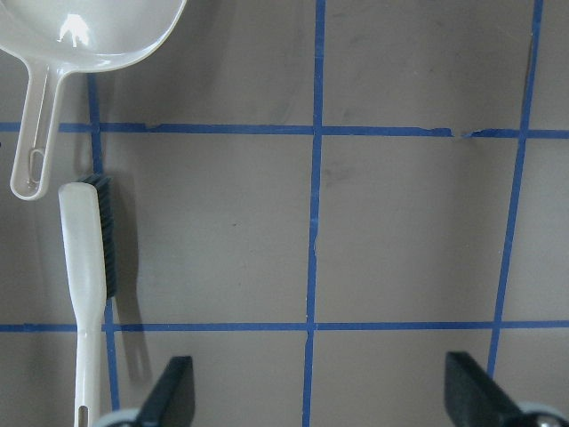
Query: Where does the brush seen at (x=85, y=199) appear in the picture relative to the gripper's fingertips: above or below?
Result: above
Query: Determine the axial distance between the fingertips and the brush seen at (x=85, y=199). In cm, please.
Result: 25.9
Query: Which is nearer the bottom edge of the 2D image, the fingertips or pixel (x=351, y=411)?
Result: pixel (x=351, y=411)
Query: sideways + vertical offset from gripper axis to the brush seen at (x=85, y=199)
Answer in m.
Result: left 0.215, up 0.049
